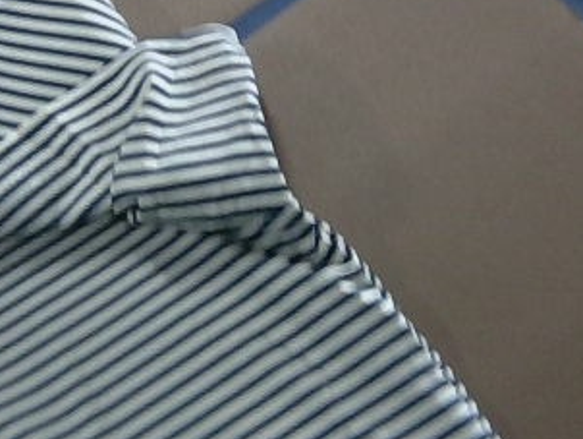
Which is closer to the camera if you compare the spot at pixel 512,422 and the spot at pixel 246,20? Comparing the spot at pixel 512,422 with the spot at pixel 246,20, the nearer to the camera is the spot at pixel 512,422.
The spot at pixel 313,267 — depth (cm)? From the viewpoint of this photo, the spot at pixel 313,267 is 30.3 centimeters away.
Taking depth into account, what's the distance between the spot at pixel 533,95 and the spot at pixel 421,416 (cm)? The estimated distance from the spot at pixel 421,416 to the spot at pixel 533,95 is 11.9 centimeters.
